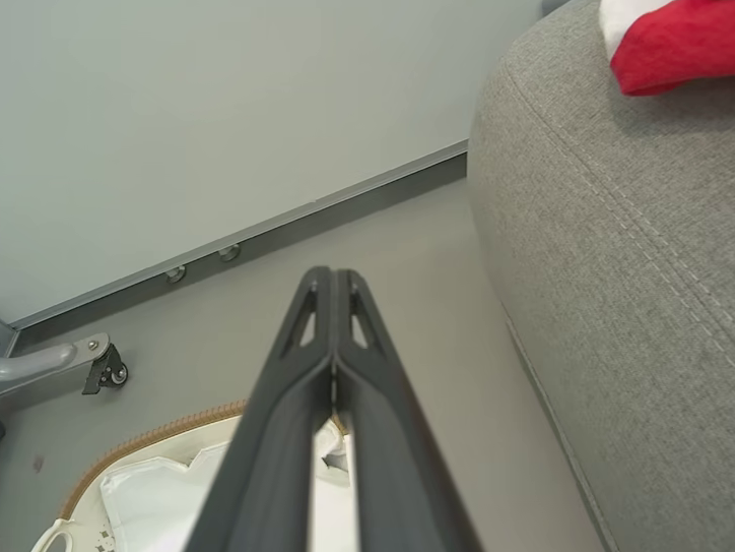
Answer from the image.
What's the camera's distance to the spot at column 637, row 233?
23.0 centimetres
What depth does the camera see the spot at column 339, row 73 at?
60.5 centimetres
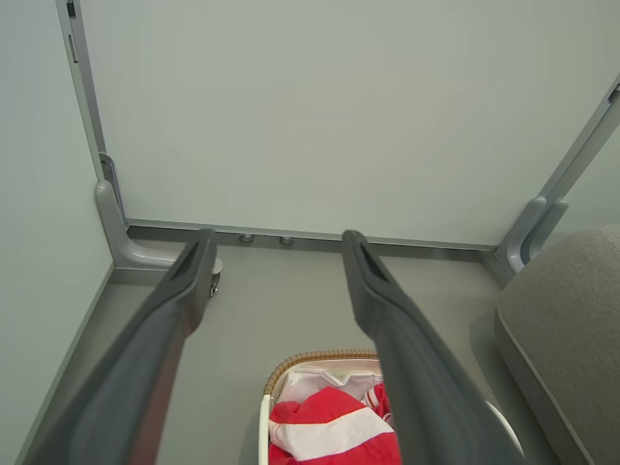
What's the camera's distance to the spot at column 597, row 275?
48.4 centimetres
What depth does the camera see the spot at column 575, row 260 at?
51.7 centimetres
